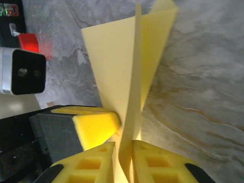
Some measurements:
The along-axis distance from the fingertips to the paper at 114,57 works out to 47 mm.
The left/right displacement of the paper at 114,57 relative to the tool tip is 7 mm to the left.
